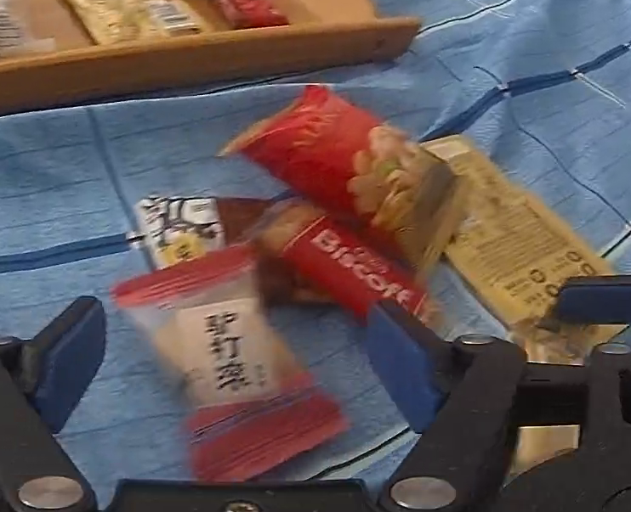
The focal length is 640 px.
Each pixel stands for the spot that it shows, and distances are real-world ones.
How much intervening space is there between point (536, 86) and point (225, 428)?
0.28 meters

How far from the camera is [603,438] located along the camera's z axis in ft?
0.24

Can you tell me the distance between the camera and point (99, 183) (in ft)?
0.78

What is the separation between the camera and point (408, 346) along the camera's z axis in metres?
0.12

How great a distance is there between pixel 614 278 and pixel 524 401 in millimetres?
131

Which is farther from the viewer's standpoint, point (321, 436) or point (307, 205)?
point (307, 205)

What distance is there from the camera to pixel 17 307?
0.620 feet

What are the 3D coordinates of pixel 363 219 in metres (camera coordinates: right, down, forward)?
(0.017, -0.013, 0.225)

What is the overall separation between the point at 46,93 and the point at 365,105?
15.0 centimetres

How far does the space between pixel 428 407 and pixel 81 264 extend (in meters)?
0.14

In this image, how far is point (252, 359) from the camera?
17.6 cm

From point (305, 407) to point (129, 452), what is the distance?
0.164 feet

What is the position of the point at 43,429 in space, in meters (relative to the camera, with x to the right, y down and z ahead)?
(-0.033, 0.023, 0.074)

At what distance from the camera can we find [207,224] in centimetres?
21.1

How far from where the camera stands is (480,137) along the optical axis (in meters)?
0.31

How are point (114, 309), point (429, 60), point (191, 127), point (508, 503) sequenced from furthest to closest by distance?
1. point (429, 60)
2. point (191, 127)
3. point (114, 309)
4. point (508, 503)

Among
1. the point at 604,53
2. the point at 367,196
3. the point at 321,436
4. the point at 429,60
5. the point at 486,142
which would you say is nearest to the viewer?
the point at 321,436

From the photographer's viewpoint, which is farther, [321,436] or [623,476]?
[321,436]

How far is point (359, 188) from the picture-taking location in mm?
224

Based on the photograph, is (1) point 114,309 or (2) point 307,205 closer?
(1) point 114,309

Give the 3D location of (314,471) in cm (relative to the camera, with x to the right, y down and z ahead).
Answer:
(0.1, 5.9, 16.8)

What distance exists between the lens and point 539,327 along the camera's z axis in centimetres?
22.3

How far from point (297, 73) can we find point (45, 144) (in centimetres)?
14.7
